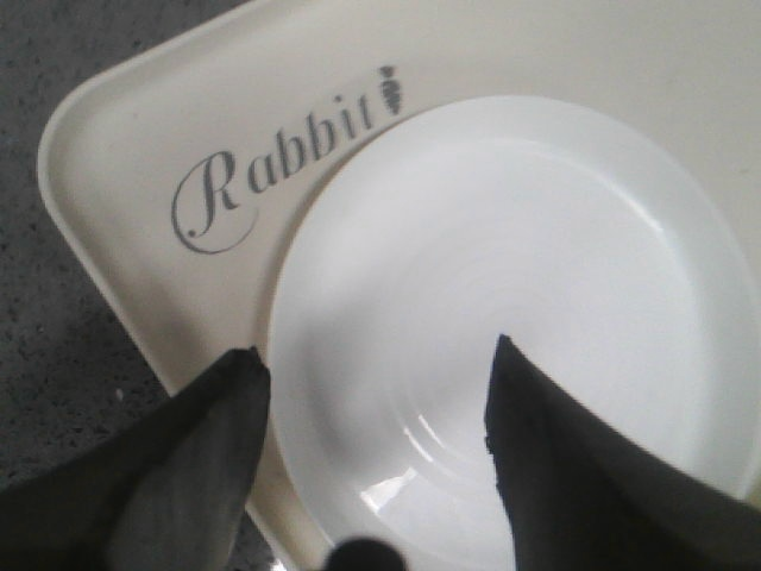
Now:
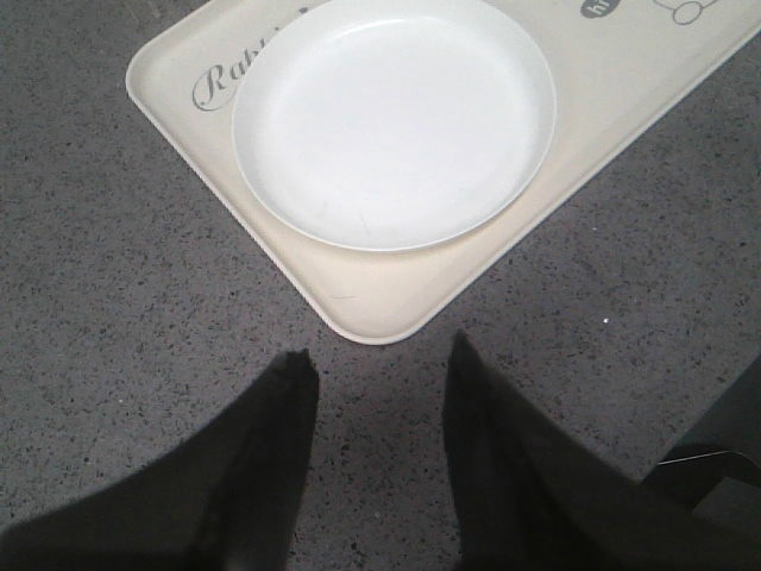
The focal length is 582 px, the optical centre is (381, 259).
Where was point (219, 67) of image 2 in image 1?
[227, 157]
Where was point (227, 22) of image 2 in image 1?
[247, 57]
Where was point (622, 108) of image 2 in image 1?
out of view
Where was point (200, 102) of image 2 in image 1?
[187, 232]
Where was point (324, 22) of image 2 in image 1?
[439, 135]
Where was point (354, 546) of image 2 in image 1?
out of view
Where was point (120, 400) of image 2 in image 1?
out of view
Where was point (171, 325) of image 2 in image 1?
out of view
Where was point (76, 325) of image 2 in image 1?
out of view
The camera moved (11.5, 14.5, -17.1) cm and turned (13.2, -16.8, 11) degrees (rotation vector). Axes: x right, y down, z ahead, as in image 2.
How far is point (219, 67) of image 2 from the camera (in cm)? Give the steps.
Match in image 1: (227, 157)
Lens distortion: small
Without the rotation = (227, 157) rotated by (-13.2, 16.8, -11) degrees = (398, 307)
Parallax in y = 307 - 67 = 240 px
Pixels from centre = 307 - 259 = 48 px
Depth = (focal length · move down - pixels from centre · move ahead) / parallax = (582 · 14.5 - 48 · (-17.1)) / 240 = (8439 - (-820.8)) / 240 = 9259.8 / 240 = 38.6 cm
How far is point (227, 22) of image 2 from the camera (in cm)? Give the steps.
Match in image 1: (247, 57)
Lens distortion: small
Without the rotation = (247, 57) rotated by (-13.2, 16.8, -11) degrees = (401, 213)
Parallax in y = 213 - 22 = 191 px
Pixels from centre = 213 - 259 = -46 px
Depth = (focal length · move down - pixels from centre · move ahead) / parallax = (582 · 14.5 - (-46) · (-17.1)) / 191 = (8439 - 786.6) / 191 = 7652.4 / 191 = 40.1 cm
